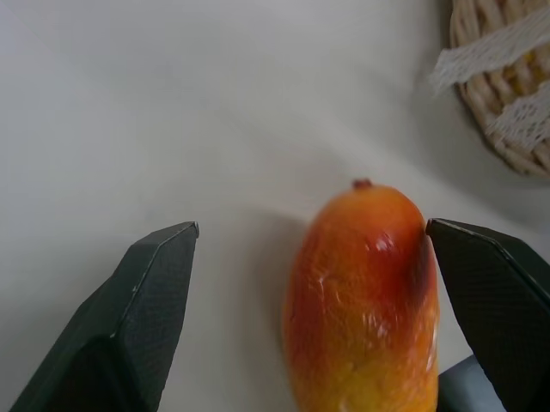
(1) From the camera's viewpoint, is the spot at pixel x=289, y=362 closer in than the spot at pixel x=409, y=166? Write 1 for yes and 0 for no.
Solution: 1
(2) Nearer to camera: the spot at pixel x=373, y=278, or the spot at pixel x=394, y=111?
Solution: The spot at pixel x=373, y=278.
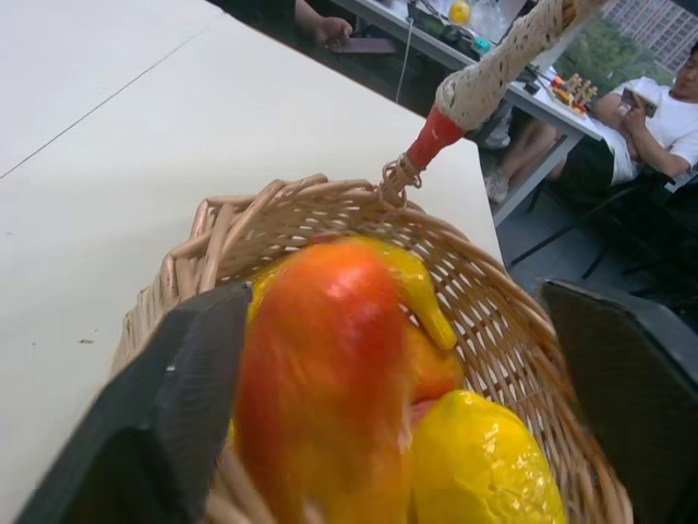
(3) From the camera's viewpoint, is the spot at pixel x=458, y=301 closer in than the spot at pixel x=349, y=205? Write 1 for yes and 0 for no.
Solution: 0
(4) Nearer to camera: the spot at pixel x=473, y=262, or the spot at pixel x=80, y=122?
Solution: The spot at pixel x=473, y=262.
